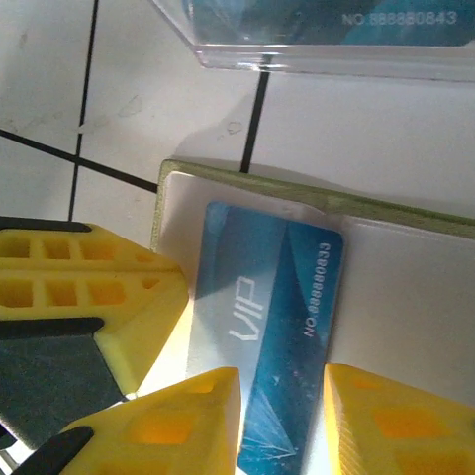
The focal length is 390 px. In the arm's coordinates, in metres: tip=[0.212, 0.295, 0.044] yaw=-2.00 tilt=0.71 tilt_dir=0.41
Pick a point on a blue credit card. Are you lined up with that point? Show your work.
Blue credit card: pixel (268, 276)
Spot straight below the gripper: (320, 360)
Offset right in the image ≈ -0.016 m
Offset up in the image ≈ 0.023 m
Image right, in the arm's axes = (cos(yaw), sin(yaw)) = (cos(-2.00), sin(-2.00)) = (-0.416, -0.909)
Image up, in the arm's axes = (-sin(yaw), cos(yaw)) = (0.909, -0.416)
Move = offset right × image right + offset up × image up = -0.016 × (-0.416, -0.909) + 0.023 × (0.909, -0.416) = (0.028, 0.005) m
Goal = tip + move = (0.212, 0.295) + (0.028, 0.005) = (0.240, 0.300) m
Distance to move = √(0.028² + 0.005²) = 0.028 m
Lined up (within 0.02 m)? 0.028 ≥ 0.02, so no
